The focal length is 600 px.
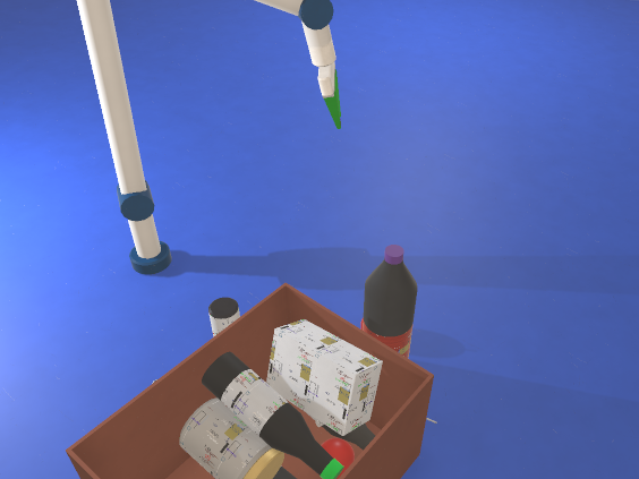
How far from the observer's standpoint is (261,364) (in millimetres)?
1067

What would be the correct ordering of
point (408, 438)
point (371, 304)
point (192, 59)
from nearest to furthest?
point (408, 438) < point (371, 304) < point (192, 59)

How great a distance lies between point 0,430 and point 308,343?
585 mm

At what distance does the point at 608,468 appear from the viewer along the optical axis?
0.978 meters

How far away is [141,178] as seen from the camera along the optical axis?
1.234m

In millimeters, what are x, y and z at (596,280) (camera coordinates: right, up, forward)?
(633, -94, 1325)

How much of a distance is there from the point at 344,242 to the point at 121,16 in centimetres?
165.8

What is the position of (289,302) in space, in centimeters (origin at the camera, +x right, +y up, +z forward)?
(-5.0, -10.9, 103.8)

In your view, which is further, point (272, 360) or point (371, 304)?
point (371, 304)

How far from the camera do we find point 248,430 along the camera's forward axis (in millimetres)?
855

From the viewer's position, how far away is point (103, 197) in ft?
5.196

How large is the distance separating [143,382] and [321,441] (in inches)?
13.93

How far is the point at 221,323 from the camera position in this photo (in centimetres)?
109.2

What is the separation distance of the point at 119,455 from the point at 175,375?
0.432 ft

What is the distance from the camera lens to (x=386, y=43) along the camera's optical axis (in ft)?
7.705

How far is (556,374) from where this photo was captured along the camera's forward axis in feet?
3.705
